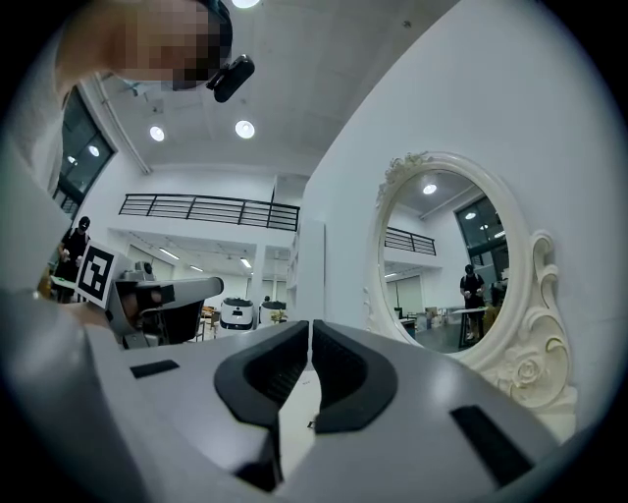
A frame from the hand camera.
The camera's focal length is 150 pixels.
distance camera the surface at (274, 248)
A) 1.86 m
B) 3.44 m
B
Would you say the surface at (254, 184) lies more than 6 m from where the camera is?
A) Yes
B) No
B
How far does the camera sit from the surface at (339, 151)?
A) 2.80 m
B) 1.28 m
B
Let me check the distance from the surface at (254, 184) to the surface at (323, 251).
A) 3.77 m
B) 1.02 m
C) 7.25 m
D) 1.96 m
A
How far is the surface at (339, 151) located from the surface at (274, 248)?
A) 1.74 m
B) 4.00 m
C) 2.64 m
C
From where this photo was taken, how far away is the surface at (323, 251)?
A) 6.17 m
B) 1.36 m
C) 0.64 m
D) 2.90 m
B
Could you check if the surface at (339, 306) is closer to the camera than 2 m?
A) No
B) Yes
B
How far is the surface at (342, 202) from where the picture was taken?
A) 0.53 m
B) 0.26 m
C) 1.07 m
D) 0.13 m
C
